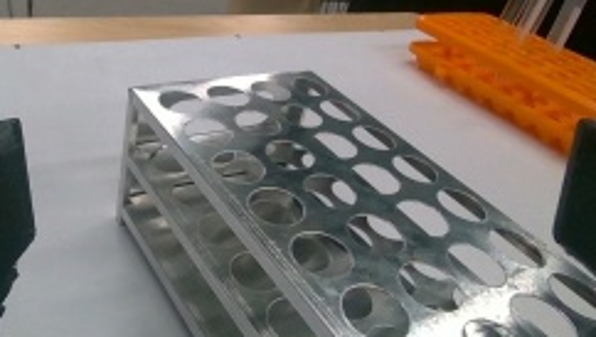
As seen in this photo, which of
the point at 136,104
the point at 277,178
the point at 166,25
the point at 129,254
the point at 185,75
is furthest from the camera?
the point at 166,25

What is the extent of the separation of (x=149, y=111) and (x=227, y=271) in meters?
0.07

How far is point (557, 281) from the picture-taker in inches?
7.54

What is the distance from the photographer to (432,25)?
0.51 m

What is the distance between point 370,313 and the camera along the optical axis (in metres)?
0.15

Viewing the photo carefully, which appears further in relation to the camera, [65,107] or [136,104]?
[65,107]

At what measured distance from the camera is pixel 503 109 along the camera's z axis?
0.48 metres

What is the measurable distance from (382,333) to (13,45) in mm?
350

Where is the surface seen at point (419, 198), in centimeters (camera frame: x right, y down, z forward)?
(4.4, 1.0, 20.4)

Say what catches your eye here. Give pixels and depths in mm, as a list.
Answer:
- silver metal tube rack (368, 249): 172 mm

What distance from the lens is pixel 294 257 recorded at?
161 millimetres

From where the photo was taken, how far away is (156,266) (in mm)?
224

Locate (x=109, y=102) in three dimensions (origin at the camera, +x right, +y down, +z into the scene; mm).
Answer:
(-126, -44, 342)

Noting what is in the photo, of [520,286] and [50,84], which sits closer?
[520,286]

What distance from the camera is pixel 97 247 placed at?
0.24m

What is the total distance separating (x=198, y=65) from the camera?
0.42m

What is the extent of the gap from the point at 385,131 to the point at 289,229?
0.09 meters

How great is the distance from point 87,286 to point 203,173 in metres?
0.08
